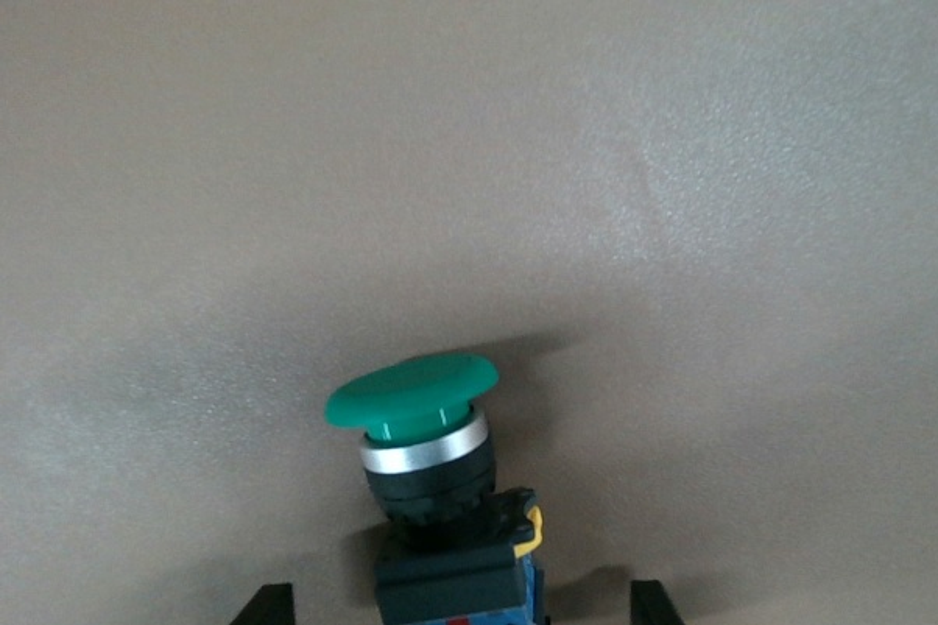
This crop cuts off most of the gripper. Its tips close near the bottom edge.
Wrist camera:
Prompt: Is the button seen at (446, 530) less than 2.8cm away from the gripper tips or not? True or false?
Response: False.

